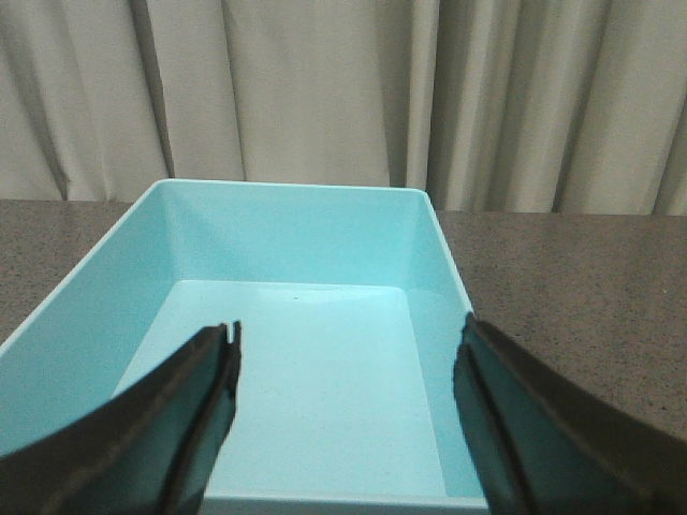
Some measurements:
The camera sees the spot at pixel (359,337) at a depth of 44cm.
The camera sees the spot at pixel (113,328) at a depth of 37cm.
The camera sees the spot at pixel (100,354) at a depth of 35cm.
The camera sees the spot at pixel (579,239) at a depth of 64cm.
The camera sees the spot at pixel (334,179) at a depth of 67cm.
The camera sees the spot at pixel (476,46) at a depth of 61cm.
